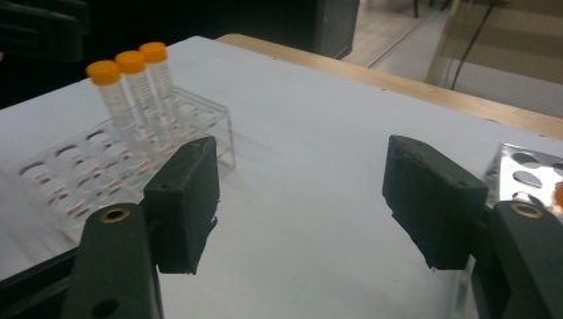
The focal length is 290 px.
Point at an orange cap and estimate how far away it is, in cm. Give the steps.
Pixel: (102, 71)
Edges: (89, 76), (118, 69)
Size in pixels = sqrt((118 - 89)**2 + (76 - 69)**2) = 30 px
Actual size ~ 2.1 cm
Depth = focal length * actual size / size in pixels = 290 * 2.1 / 30 = 20.3 cm
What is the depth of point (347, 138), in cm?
34.6
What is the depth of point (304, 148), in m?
0.33
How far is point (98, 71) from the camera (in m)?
0.21
